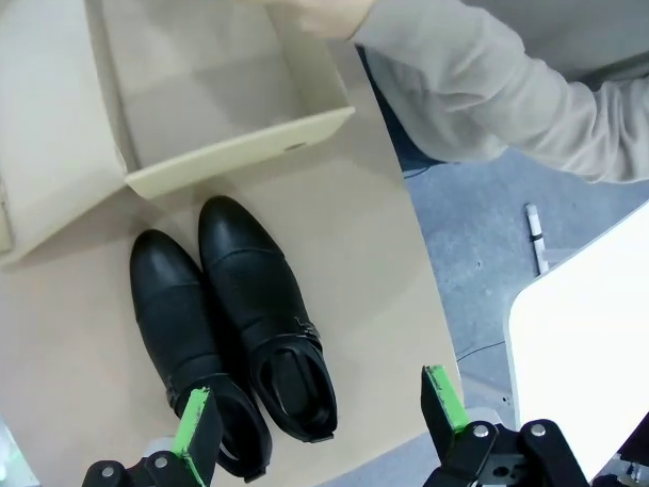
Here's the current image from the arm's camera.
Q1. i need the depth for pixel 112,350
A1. 14.9 inches

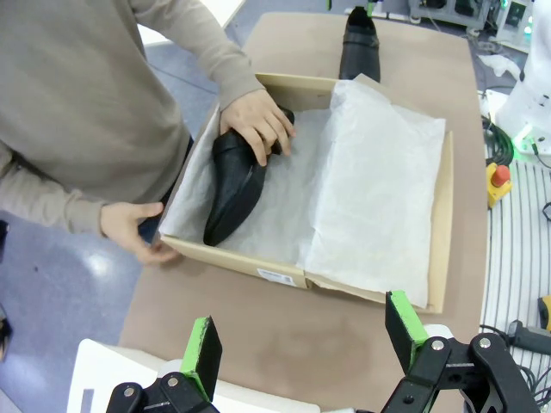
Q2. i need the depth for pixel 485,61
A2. 62.4 inches

